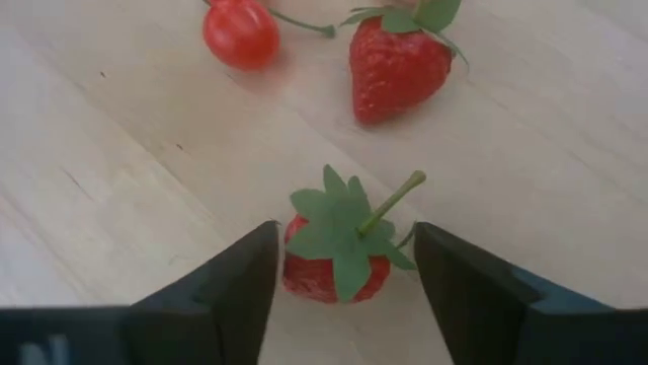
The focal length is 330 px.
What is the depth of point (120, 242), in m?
0.12
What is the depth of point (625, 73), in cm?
10.9
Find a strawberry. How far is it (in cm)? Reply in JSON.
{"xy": [342, 253], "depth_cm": 9.2}
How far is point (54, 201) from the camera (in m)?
0.13
